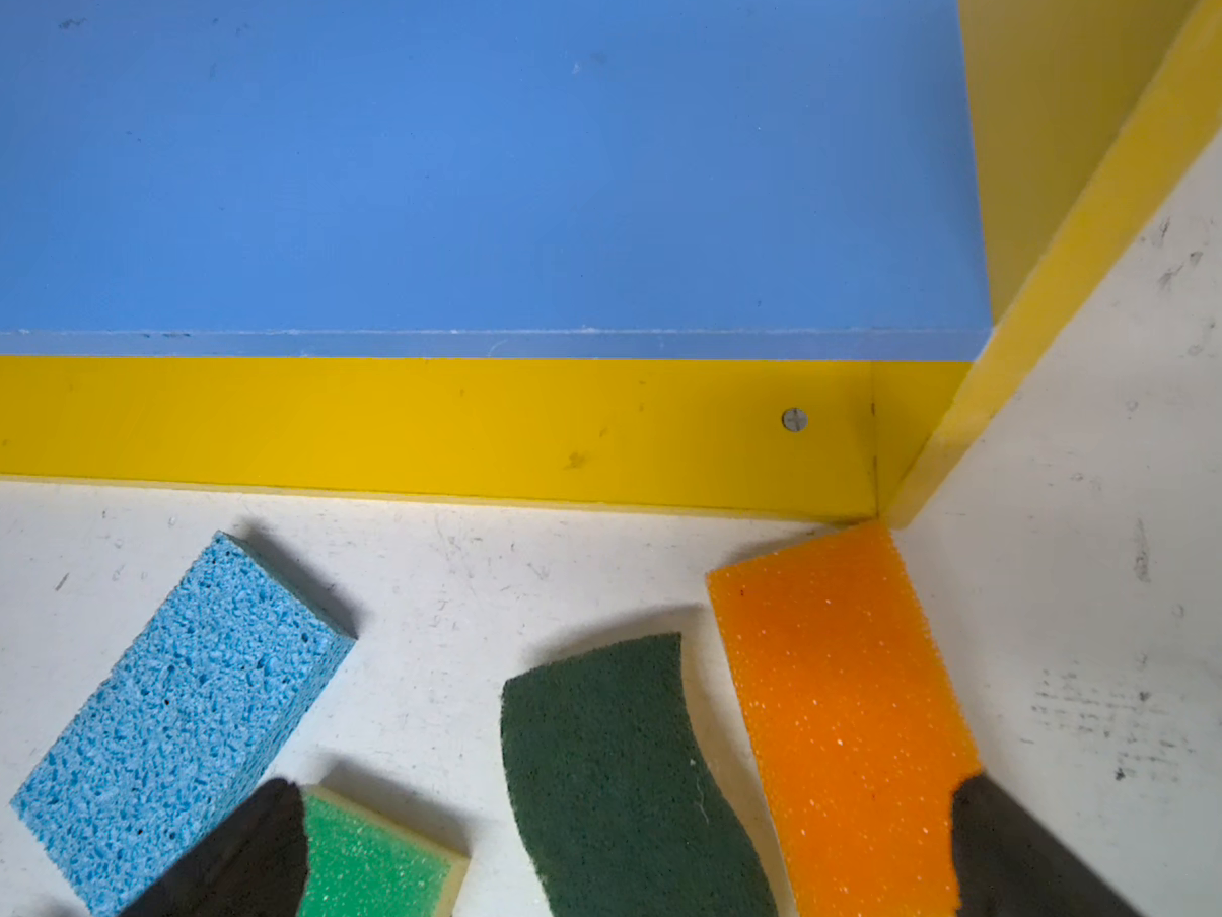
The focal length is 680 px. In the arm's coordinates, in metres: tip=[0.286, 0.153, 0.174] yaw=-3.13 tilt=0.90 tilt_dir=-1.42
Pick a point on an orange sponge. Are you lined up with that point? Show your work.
Orange sponge: pixel (865, 750)
Going straight down, the gripper lands at: (696, 771)
Gap right in the image ~ 0.054 m
Gap up in the image ~ 0.005 m
Image right, in the arm's axes = (cos(yaw), sin(yaw)) = (cos(-3.13), sin(-3.13)) = (-1.000, -0.012)
Image up, in the arm's axes = (-sin(yaw), cos(yaw)) = (0.012, -1.000)
Move = gap right * image right + gap up * image up = 0.054 * (-1.000, -0.012) + 0.005 * (0.012, -1.000) = (-0.054, -0.006) m
Goal = tip + move = (0.286, 0.153) + (-0.054, -0.006) = (0.232, 0.147) m
Length of the move = sqrt((-0.054)**2 + (-0.006)**2) = 0.054 m
Lined up (within 0.02 m)? 0.054 >= 0.02, so no
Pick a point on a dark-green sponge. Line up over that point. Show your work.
Dark-green sponge: pixel (635, 839)
Going straight down, the gripper lands at: (696, 771)
Gap right in the image ~ -0.021 m
Gap up in the image ~ -0.019 m
Image right, in the arm's axes = (cos(yaw), sin(yaw)) = (cos(-3.13), sin(-3.13)) = (-1.000, -0.012)
Image up, in the arm's axes = (-sin(yaw), cos(yaw)) = (0.012, -1.000)
Move = gap right * image right + gap up * image up = -0.021 * (-1.000, -0.012) + (-0.019) * (0.012, -1.000) = (0.021, 0.019) m
Goal = tip + move = (0.286, 0.153) + (0.021, 0.019) = (0.307, 0.172) m
Length of the move = sqrt(0.021**2 + 0.019**2) = 0.028 m
Lined up already (within 0.02 m)? 0.028 >= 0.02, so no
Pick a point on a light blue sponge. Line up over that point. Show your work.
Light blue sponge: pixel (161, 754)
Going straight down, the gripper lands at: (696, 771)
Gap right in the image ~ -0.207 m
Gap up in the image ~ 0.005 m
Image right, in the arm's axes = (cos(yaw), sin(yaw)) = (cos(-3.13), sin(-3.13)) = (-1.000, -0.012)
Image up, in the arm's axes = (-sin(yaw), cos(yaw)) = (0.012, -1.000)
Move = gap right * image right + gap up * image up = -0.207 * (-1.000, -0.012) + 0.005 * (0.012, -1.000) = (0.207, -0.003) m
Goal = tip + move = (0.286, 0.153) + (0.207, -0.003) = (0.493, 0.150) m
Length of the move = sqrt(0.207**2 + (-0.003)**2) = 0.207 m
Lined up already (within 0.02 m)? 0.207 >= 0.02, so no
